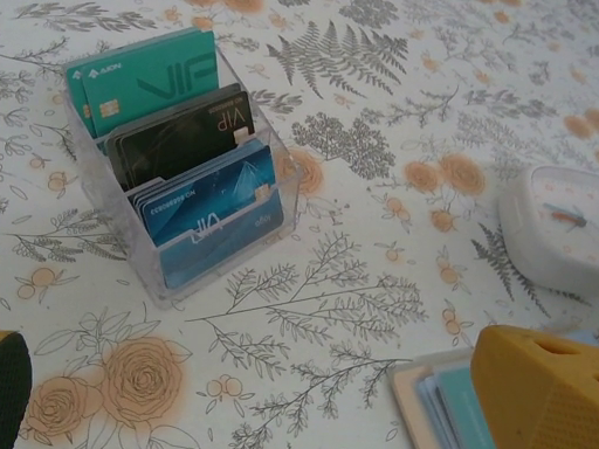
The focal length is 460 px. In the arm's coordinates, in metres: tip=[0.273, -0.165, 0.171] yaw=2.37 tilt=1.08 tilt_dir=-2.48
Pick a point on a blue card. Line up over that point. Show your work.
Blue card: at (201, 202)
Where the gripper would land: (170, 441)
Offset right in the image: about 0.004 m
Offset up in the image: about 0.112 m
Image right, in the arm's axes = (cos(yaw), sin(yaw)) = (cos(2.37), sin(2.37)) = (-0.717, 0.697)
Image up, in the arm's axes = (-sin(yaw), cos(yaw)) = (-0.697, -0.717)
Move = offset right * image right + offset up * image up = 0.004 * (-0.717, 0.697) + 0.112 * (-0.697, -0.717) = (-0.081, -0.078) m
Target = tip + move = (0.273, -0.165) + (-0.081, -0.078) = (0.192, -0.243) m
Distance to move = sqrt((-0.081)^2 + (-0.078)^2) = 0.112 m
Lined up already (within 0.02 m)? 0.112 >= 0.02, so no
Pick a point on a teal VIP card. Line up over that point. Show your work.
Teal VIP card: at (146, 77)
Where the gripper would land: (170, 441)
Offset right in the image: about -0.034 m
Offset up in the image: about 0.176 m
Image right, in the arm's axes = (cos(yaw), sin(yaw)) = (cos(2.37), sin(2.37)) = (-0.717, 0.697)
Image up, in the arm's axes = (-sin(yaw), cos(yaw)) = (-0.697, -0.717)
Move = offset right * image right + offset up * image up = -0.034 * (-0.717, 0.697) + 0.176 * (-0.697, -0.717) = (-0.098, -0.150) m
Target = tip + move = (0.273, -0.165) + (-0.098, -0.150) = (0.175, -0.315) m
Distance to move = sqrt((-0.098)^2 + (-0.150)^2) = 0.179 m
Lined up already (within 0.02 m)? 0.179 >= 0.02, so no
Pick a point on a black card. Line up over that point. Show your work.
Black card: at (165, 150)
Where the gripper would land: (170, 441)
Offset right in the image: about -0.019 m
Offset up in the image: about 0.136 m
Image right, in the arm's axes = (cos(yaw), sin(yaw)) = (cos(2.37), sin(2.37)) = (-0.717, 0.697)
Image up, in the arm's axes = (-sin(yaw), cos(yaw)) = (-0.697, -0.717)
Move = offset right * image right + offset up * image up = -0.019 * (-0.717, 0.697) + 0.136 * (-0.697, -0.717) = (-0.081, -0.111) m
Target = tip + move = (0.273, -0.165) + (-0.081, -0.111) = (0.192, -0.276) m
Distance to move = sqrt((-0.081)^2 + (-0.111)^2) = 0.137 m
Lined up already (within 0.02 m)? 0.137 >= 0.02, so no
